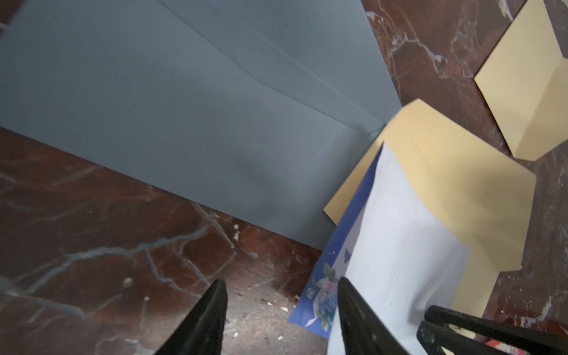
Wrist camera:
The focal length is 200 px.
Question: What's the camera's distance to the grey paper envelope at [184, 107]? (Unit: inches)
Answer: Estimated at 4.5 inches.

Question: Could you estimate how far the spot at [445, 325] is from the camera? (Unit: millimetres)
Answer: Approximately 168 millimetres.

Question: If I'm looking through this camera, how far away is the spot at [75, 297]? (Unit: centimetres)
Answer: Estimated at 9.7 centimetres.

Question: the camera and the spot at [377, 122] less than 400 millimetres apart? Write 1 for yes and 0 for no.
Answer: 1

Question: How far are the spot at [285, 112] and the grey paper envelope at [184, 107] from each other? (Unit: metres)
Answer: Around 0.063 metres, point to point.

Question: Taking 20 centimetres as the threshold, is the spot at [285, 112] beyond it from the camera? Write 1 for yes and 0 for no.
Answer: 0

